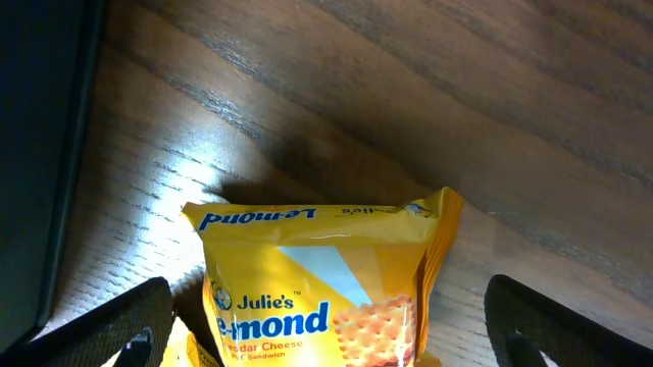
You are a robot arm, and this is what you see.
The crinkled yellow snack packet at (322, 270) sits 15 millimeters from the gripper's fingertips.
